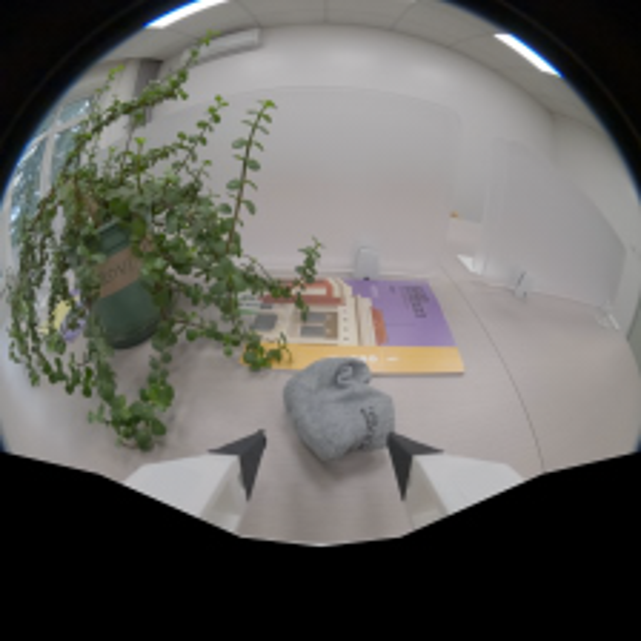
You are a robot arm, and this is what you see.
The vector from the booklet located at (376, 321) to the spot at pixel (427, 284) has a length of 6 in.
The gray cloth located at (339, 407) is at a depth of 7 in.
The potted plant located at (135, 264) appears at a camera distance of 9 in.
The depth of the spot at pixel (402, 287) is 15 in.
